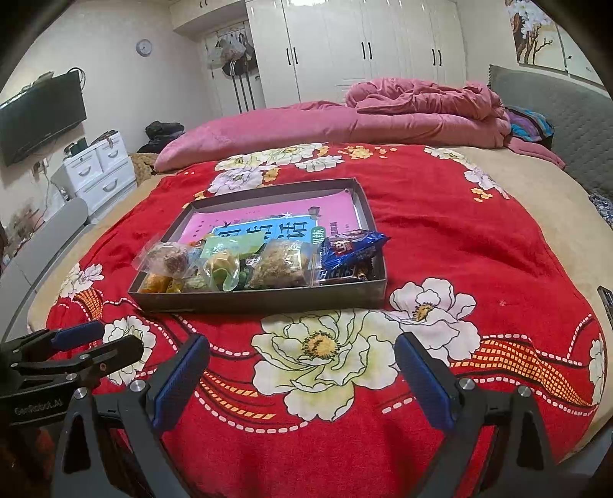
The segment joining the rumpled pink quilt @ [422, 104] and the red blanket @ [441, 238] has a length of 69 centimeters.
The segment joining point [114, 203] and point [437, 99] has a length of 190 centimeters.
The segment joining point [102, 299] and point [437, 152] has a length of 75 centimeters.
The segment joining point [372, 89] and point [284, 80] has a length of 186 centimeters.
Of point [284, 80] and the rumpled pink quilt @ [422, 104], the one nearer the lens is the rumpled pink quilt @ [422, 104].
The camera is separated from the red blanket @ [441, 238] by 27 centimeters.
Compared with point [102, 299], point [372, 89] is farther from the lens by 51 centimeters.
